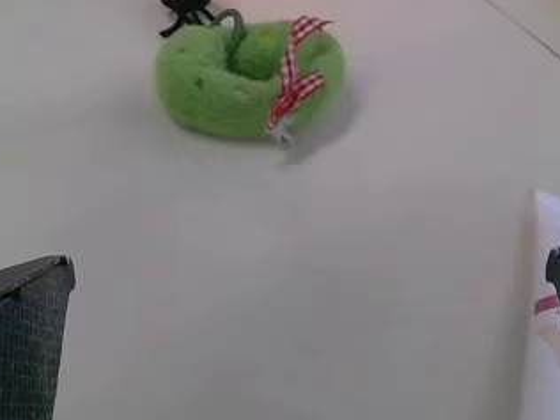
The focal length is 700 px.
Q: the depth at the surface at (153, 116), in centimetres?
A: About 24.9 cm.
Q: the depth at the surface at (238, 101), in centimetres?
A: About 23.9 cm.
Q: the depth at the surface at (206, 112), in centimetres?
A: About 23.8 cm.
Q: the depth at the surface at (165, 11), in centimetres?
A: About 29.5 cm.
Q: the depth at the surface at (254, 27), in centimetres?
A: About 27.3 cm.
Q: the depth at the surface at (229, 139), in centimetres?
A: About 24.8 cm.
